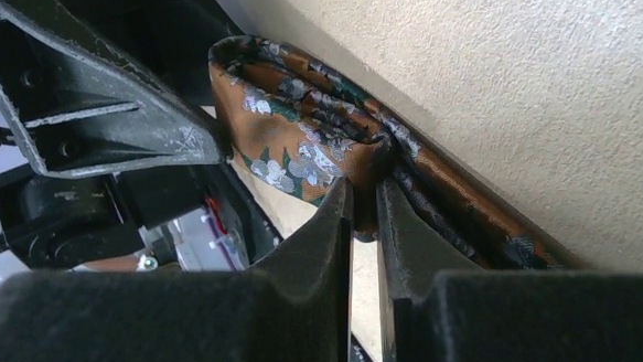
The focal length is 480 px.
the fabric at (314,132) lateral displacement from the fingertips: 15 millimeters to the left
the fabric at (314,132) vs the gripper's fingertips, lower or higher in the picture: higher
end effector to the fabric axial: 7 millimeters
